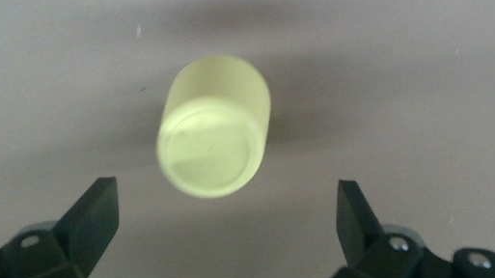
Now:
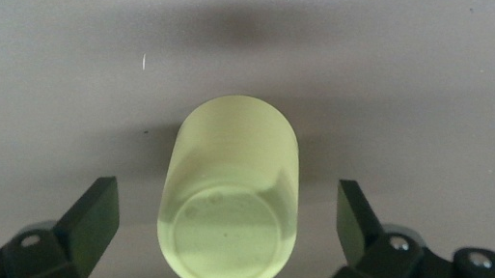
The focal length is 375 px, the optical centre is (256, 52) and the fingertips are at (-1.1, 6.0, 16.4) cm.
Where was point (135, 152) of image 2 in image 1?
[133, 110]
